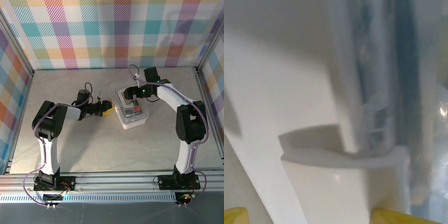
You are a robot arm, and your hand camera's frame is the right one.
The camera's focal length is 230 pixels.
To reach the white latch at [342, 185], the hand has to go right.
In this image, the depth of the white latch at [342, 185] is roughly 3.5 in.
